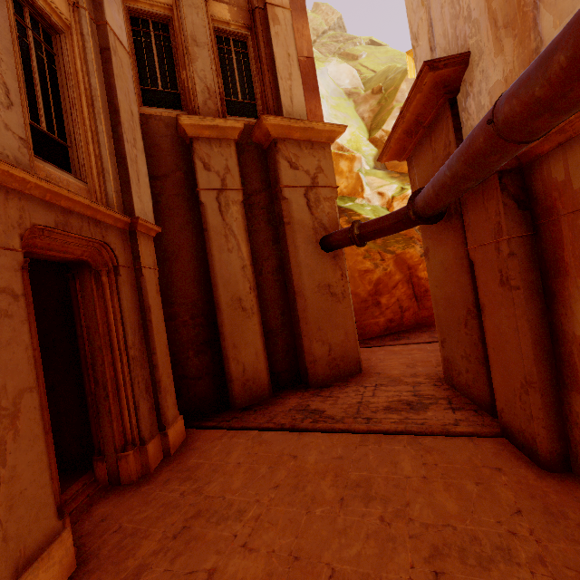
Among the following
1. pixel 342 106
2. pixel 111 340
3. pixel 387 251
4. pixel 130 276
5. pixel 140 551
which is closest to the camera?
pixel 140 551

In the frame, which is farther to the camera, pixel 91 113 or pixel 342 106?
pixel 342 106

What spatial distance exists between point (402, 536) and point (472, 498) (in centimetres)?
105

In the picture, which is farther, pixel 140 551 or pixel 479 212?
pixel 479 212

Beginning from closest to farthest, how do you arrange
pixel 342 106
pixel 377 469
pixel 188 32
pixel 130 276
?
pixel 377 469
pixel 130 276
pixel 188 32
pixel 342 106

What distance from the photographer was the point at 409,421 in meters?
5.49

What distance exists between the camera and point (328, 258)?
341 inches

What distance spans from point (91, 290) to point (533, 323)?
21.6ft

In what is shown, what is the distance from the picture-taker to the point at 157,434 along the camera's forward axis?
5.52 m

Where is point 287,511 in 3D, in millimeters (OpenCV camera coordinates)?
(-29, 2835, 3711)

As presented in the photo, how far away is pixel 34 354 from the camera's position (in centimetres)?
346

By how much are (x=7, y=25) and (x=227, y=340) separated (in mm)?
6330

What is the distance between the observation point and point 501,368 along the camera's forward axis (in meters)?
4.32

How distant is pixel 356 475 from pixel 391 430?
1.35m

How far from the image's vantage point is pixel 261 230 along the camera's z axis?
335 inches

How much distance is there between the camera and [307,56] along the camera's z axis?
44.3ft

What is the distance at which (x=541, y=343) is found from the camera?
144 inches

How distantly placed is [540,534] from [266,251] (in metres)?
7.39

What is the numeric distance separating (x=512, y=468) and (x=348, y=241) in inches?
217

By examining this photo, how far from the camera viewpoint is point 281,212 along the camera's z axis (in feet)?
27.5

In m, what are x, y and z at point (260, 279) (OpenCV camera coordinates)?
(-0.85, -0.30, 8.39)

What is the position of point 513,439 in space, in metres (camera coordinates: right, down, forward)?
(3.31, 2.21, 4.30)

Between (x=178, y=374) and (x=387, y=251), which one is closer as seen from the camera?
(x=178, y=374)
